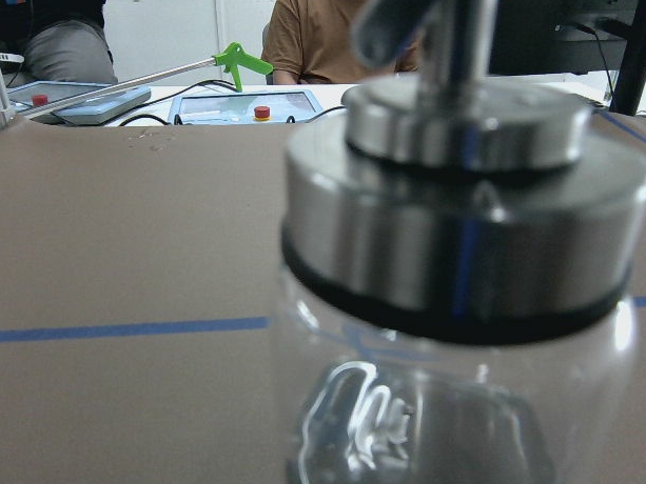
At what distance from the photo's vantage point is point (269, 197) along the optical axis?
0.442 metres

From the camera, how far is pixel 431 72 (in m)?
0.267

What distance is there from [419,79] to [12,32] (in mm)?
1565

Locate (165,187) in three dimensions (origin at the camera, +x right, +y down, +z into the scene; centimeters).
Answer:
(-14.7, -5.1, 45.7)

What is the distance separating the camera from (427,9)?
0.231m

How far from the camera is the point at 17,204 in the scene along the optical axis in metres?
0.421

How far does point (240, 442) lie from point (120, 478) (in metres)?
0.051

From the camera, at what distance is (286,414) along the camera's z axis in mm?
233

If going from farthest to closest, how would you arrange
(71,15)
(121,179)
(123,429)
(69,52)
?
1. (71,15)
2. (69,52)
3. (121,179)
4. (123,429)

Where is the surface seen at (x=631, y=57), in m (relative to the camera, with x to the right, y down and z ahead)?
(0.461, -0.276, 0.724)

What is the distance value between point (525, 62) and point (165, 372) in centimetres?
74.2

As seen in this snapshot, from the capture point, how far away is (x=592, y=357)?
0.883ft

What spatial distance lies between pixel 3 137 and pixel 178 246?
0.359 m

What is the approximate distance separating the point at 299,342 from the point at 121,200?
24.8cm

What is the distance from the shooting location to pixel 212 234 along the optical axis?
0.383 metres

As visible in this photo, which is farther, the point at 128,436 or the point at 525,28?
the point at 525,28

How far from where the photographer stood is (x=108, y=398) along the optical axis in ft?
0.785

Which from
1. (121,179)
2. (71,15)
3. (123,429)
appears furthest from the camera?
(71,15)

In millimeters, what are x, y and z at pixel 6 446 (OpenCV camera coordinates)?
(-140, 91, 214)

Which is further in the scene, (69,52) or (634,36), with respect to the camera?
(69,52)

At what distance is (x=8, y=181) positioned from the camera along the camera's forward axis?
0.462m

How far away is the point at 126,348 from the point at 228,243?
122 millimetres

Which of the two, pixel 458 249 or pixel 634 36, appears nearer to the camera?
pixel 458 249
